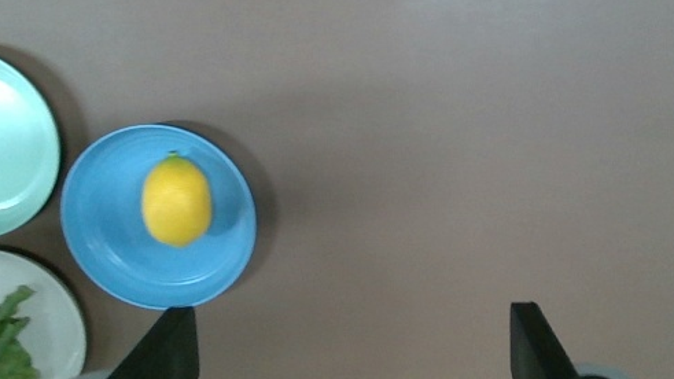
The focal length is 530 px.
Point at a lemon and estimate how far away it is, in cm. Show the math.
Location: (177, 199)
Edge pixels: (177, 154), (177, 246)
Apparent size = 246 - 154 = 92 px
Real size ~ 8.7 cm
Distance = focal length * real size / apparent size = 530 * 8.7 / 92 = 50.1 cm
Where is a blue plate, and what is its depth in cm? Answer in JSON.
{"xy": [113, 253], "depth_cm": 54.8}
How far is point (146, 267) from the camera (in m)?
0.555
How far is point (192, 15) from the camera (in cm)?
52.3
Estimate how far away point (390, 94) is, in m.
0.533
